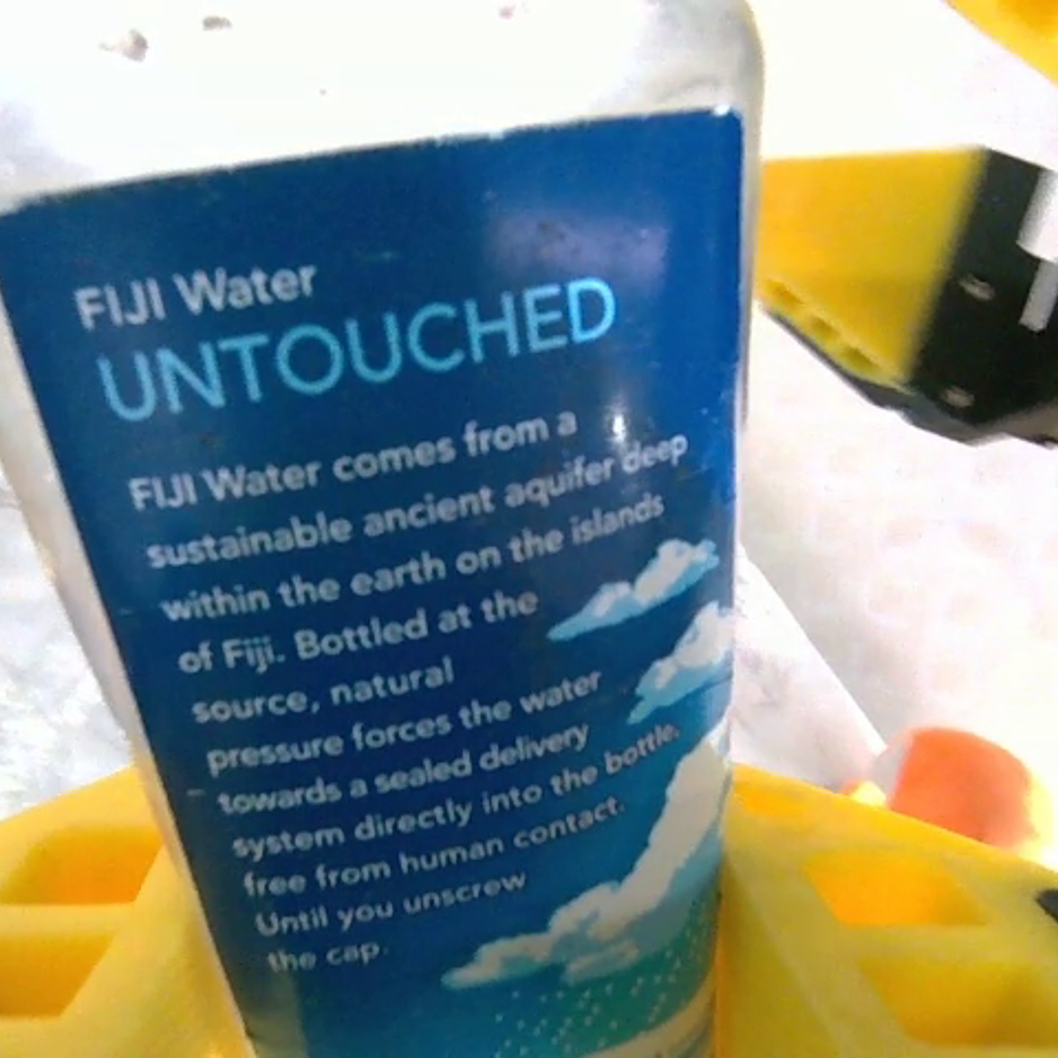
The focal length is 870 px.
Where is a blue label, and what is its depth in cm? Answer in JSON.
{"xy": [389, 408], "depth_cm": 4.4}
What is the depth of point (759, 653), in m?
0.567
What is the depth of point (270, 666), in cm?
4.9
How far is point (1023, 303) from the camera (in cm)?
19.6
